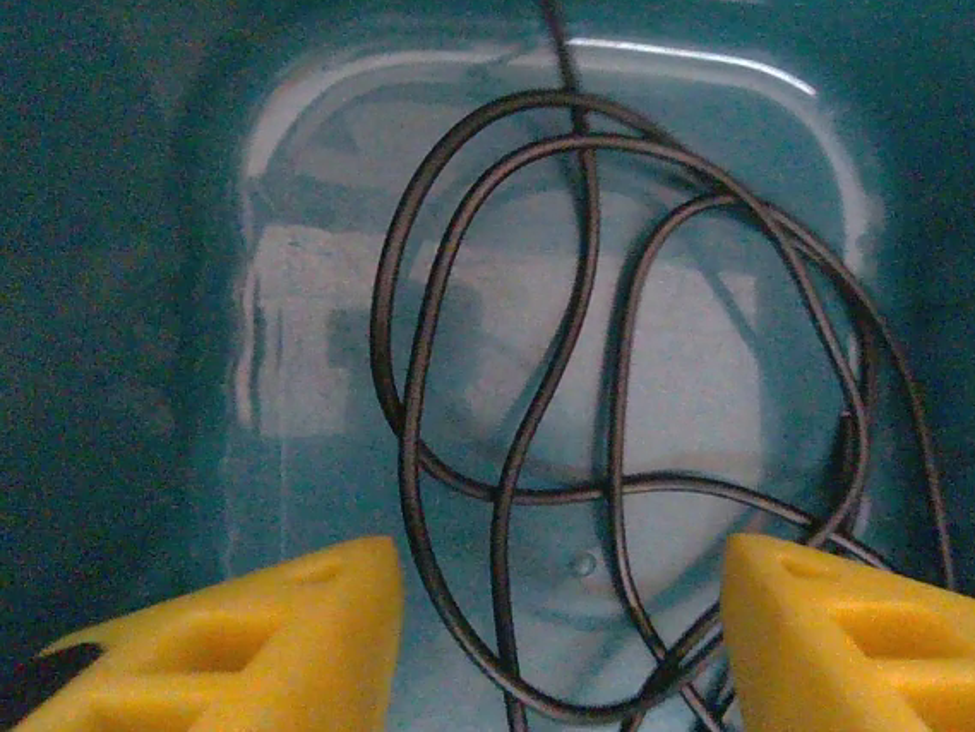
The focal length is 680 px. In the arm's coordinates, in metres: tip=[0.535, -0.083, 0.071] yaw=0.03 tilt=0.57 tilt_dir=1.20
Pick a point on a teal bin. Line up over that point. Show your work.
Teal bin: at (230, 84)
Going straight down, the gripper lands at: (521, 523)
Error right in the picture ≈ -0.050 m
Error up in the picture ≈ 0.075 m
Picture right, in the arm's axes = (cos(yaw), sin(yaw)) = (cos(0.03), sin(0.03)) = (1.000, 0.030)
Picture up, in the arm's axes = (-sin(yaw), cos(yaw)) = (-0.030, 1.000)
Move = error right * picture right + error up * picture up = -0.050 * (1.000, 0.030) + 0.075 * (-0.030, 1.000) = (-0.052, 0.073) m
Target = tip + move = (0.535, -0.083) + (-0.052, 0.073) = (0.483, -0.010) m
Length of the move = sqrt((-0.052)^2 + 0.073^2) = 0.090 m
Already lined up (within 0.02 m)? 0.090 >= 0.02, so no
